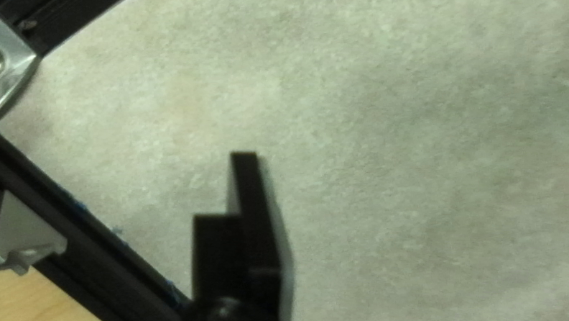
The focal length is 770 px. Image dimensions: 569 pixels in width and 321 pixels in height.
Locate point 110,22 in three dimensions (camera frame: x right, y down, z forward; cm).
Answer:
(-5.1, -4.0, 21.9)

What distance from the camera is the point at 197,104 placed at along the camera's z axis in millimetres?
241

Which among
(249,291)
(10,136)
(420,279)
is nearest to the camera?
(249,291)

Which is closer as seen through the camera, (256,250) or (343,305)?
(256,250)

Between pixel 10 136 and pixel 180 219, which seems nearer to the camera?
pixel 10 136

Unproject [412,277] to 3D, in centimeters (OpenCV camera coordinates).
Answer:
(4.7, 4.4, 30.3)

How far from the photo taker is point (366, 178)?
0.269 metres

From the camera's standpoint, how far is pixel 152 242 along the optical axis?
275 mm

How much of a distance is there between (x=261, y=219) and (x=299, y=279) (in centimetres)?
17.7

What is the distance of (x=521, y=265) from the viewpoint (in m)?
0.306

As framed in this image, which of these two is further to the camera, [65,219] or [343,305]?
[343,305]

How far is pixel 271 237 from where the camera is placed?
0.120m

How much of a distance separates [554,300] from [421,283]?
0.182 ft

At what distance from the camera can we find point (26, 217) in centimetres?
23.0

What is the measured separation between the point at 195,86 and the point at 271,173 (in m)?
0.044

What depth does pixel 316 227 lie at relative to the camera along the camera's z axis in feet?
0.921

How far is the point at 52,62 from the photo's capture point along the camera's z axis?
0.224 meters

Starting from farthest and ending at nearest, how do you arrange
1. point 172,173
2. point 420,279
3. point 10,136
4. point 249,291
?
point 420,279 > point 172,173 > point 10,136 > point 249,291

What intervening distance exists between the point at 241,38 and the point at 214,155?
44 millimetres

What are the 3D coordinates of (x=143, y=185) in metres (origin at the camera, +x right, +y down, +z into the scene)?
(-0.048, 0.009, 0.258)

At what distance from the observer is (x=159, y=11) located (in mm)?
220

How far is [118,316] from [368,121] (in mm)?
110
